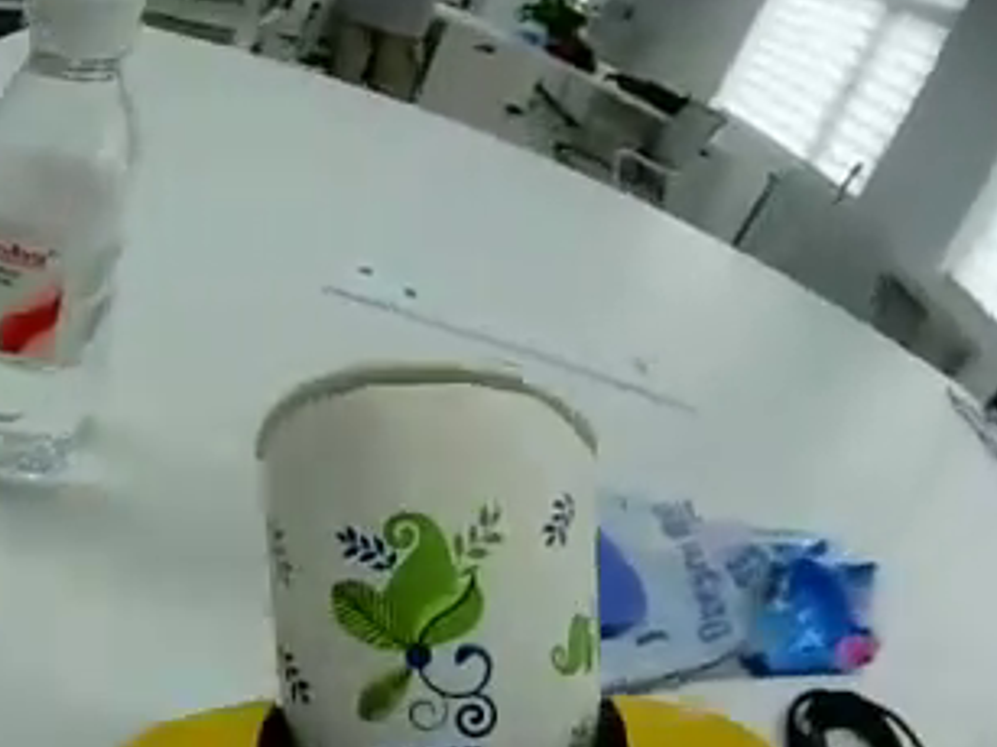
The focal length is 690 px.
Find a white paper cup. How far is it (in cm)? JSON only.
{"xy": [423, 488], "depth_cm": 9.4}
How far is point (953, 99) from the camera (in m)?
2.268
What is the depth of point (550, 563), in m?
0.098
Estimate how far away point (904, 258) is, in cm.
248.4
